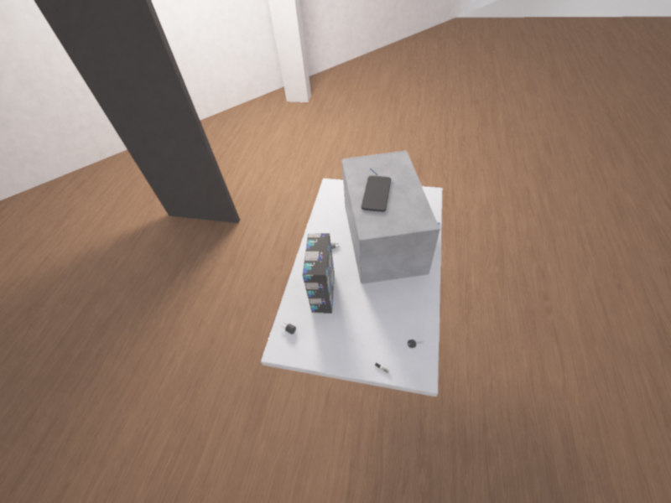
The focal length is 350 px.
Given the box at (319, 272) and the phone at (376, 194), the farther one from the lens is the phone.
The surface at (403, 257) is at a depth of 108.6 centimetres.
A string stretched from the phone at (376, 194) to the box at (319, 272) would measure 33.2 centimetres.
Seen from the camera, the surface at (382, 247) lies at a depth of 103.4 centimetres.
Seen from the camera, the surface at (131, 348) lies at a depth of 183.2 centimetres.
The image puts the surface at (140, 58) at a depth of 155.5 centimetres.
